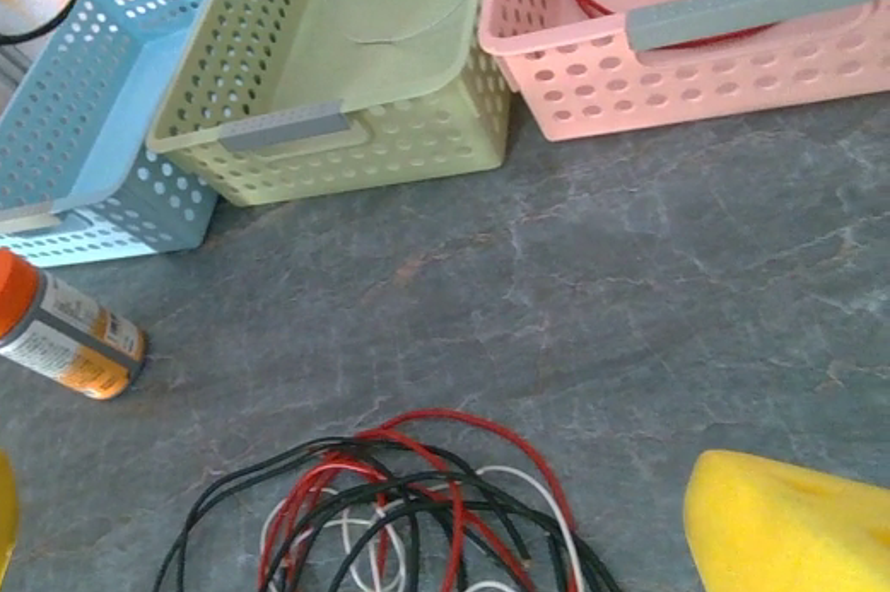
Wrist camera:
Operator: Of the small bottle located at x=7, y=304 and the green basket located at x=429, y=96, which is farther away from the fingertips on the gripper?
Robot: The small bottle
Operator: From the gripper, is the pink basket located at x=600, y=75 toward the left or right edge of the image?
Robot: Right
Operator: Picture-wise, does getting the small bottle located at x=7, y=304 to the pink basket located at x=600, y=75 require moving it down or up?
Robot: Up
